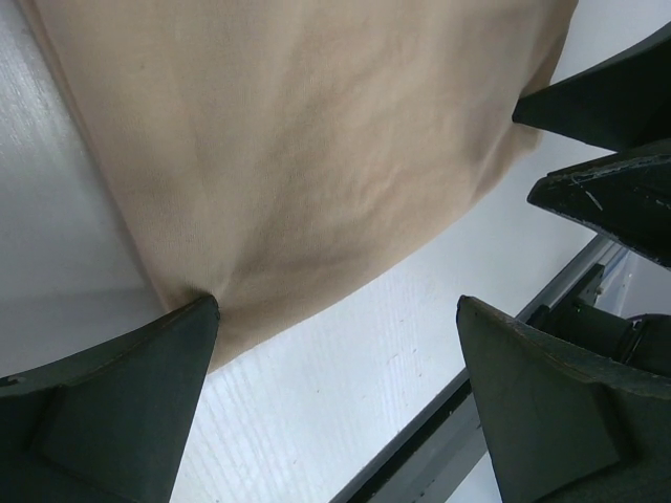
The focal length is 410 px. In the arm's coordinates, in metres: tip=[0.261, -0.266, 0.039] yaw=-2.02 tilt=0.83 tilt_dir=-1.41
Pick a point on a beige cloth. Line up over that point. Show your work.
Beige cloth: pixel (304, 136)
Where the gripper would land: (282, 279)
Gap right in the picture ~ 0.014 m
Gap up in the picture ~ 0.056 m
Picture right, in the arm's axes = (cos(yaw), sin(yaw)) = (cos(-2.02), sin(-2.02)) = (-0.434, -0.901)
Picture up, in the arm's axes = (-sin(yaw), cos(yaw)) = (0.901, -0.434)
Move = gap right * picture right + gap up * picture up = 0.014 * (-0.434, -0.901) + 0.056 * (0.901, -0.434) = (0.044, -0.037) m
Goal = tip + move = (0.261, -0.266) + (0.044, -0.037) = (0.305, -0.303) m
Length of the move = sqrt(0.044**2 + (-0.037)**2) = 0.057 m
Lined up before moving (within 0.02 m)? 0.057 >= 0.02, so no
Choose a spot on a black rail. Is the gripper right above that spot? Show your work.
Black rail: pixel (440, 440)
Where the gripper would land: (282, 279)
Gap right in the picture ~ 0.154 m
Gap up in the picture ~ -0.216 m
Picture right, in the arm's axes = (cos(yaw), sin(yaw)) = (cos(-2.02), sin(-2.02)) = (-0.434, -0.901)
Picture up, in the arm's axes = (-sin(yaw), cos(yaw)) = (0.901, -0.434)
Move = gap right * picture right + gap up * picture up = 0.154 * (-0.434, -0.901) + (-0.216) * (0.901, -0.434) = (-0.261, -0.045) m
Goal = tip + move = (0.261, -0.266) + (-0.261, -0.045) = (0.000, -0.311) m
Length of the move = sqrt((-0.261)**2 + (-0.045)**2) = 0.265 m
Lined up (within 0.02 m)? 0.265 >= 0.02, so no
